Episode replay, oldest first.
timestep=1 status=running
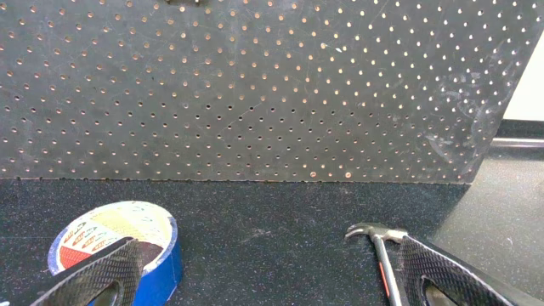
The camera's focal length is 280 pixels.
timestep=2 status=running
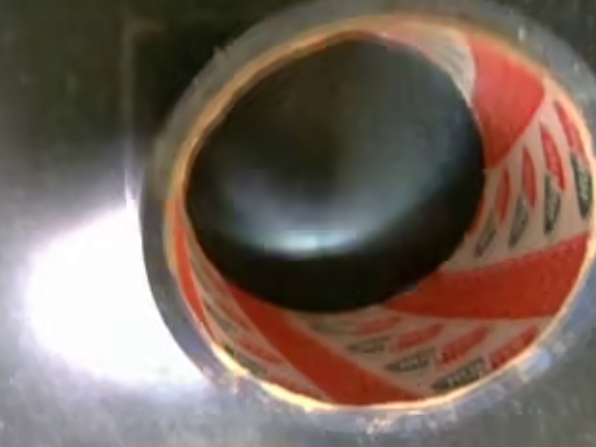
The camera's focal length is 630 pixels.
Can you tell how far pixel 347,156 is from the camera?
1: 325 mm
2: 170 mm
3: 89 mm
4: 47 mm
2
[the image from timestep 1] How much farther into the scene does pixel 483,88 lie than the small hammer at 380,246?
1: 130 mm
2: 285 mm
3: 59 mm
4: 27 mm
3
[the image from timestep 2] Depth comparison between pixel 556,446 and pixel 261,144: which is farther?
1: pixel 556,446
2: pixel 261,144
1
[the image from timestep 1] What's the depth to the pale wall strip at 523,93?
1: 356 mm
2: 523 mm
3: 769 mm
2
